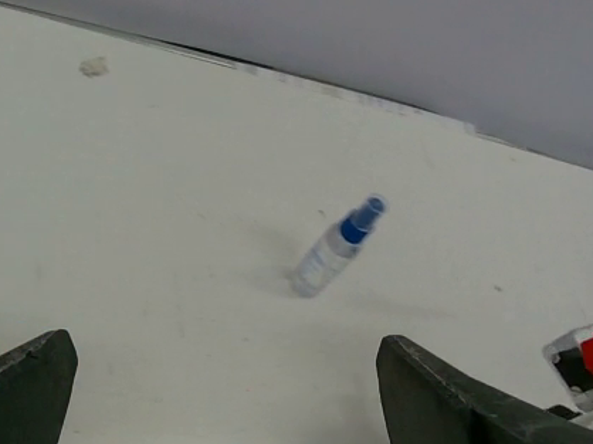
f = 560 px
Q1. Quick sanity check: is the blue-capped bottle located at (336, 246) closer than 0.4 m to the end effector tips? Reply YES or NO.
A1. YES

